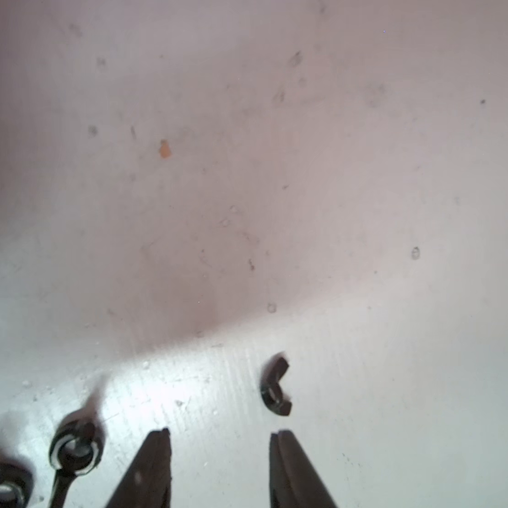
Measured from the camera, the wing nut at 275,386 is 14.5 cm away.
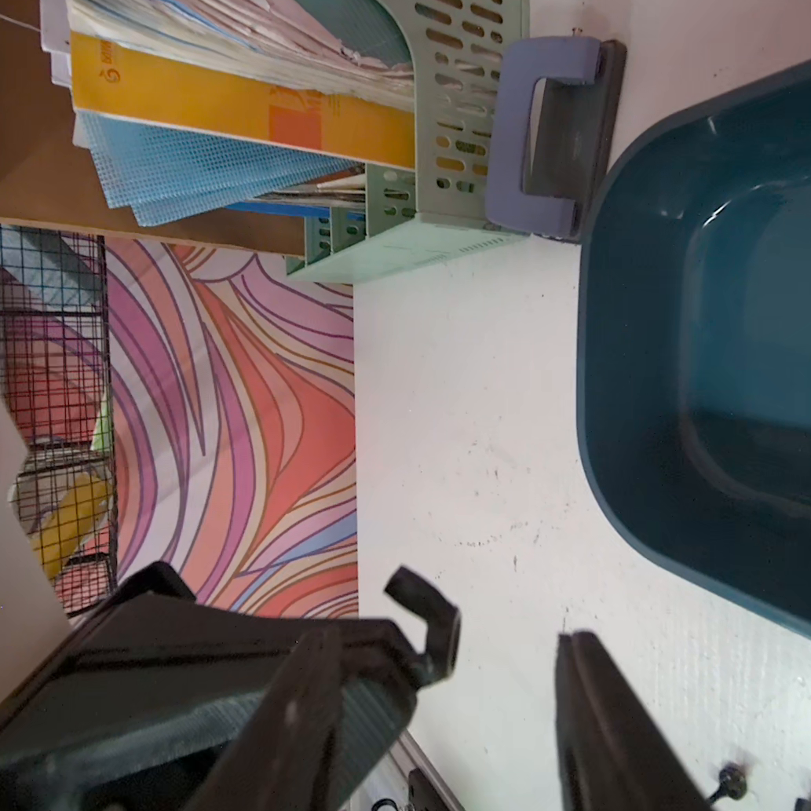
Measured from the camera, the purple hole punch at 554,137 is 33.4 cm away.
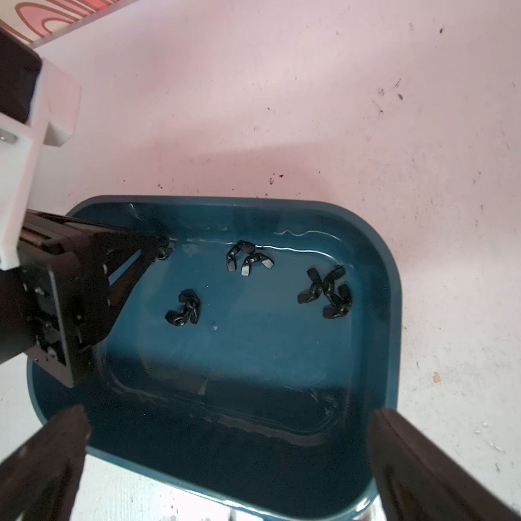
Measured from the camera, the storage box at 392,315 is 16.2 cm away.
